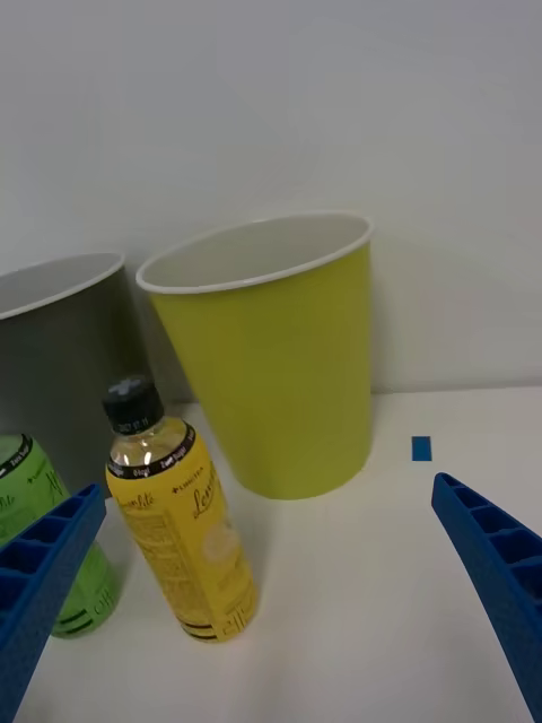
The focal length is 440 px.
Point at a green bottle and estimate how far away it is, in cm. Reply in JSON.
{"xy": [88, 594], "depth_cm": 33.8}
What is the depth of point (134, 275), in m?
0.54
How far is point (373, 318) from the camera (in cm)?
50.8
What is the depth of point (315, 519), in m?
0.41
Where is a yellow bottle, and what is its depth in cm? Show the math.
Location: (182, 520)
Edge pixels: (130, 529), (221, 490)
Size in the image = sqrt((221 - 130)^2 + (529 - 490)^2) = 99 px
Actual size: about 6.0 cm
Depth = focal length * actual size / size in the image = 440 * 6.0 / 99 = 26.7 cm
